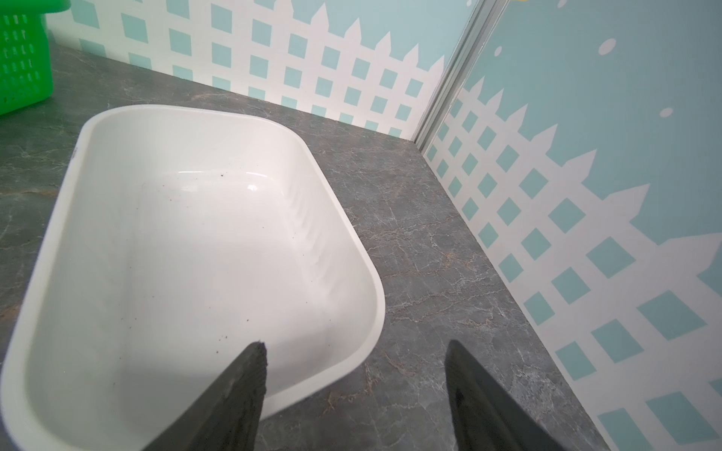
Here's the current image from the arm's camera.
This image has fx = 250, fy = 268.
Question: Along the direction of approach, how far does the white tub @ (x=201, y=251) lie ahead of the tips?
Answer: 4.5 in

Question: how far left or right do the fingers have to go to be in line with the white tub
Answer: 4.9 in left

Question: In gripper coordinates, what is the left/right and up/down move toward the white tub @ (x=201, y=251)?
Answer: 4.9 in left and 1.2 in down

